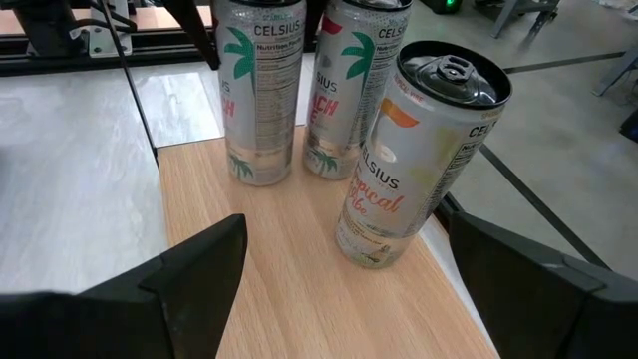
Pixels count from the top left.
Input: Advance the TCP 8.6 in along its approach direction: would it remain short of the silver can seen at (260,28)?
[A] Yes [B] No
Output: [B]
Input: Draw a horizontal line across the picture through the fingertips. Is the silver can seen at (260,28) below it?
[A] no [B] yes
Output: [A]
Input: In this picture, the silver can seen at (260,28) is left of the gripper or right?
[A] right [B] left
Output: [B]
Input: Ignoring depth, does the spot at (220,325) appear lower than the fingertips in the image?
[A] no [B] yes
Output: [B]
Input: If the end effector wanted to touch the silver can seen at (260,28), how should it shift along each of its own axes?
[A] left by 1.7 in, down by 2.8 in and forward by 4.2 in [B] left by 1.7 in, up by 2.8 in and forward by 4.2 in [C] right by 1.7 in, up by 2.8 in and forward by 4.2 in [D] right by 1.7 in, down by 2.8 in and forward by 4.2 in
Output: [B]
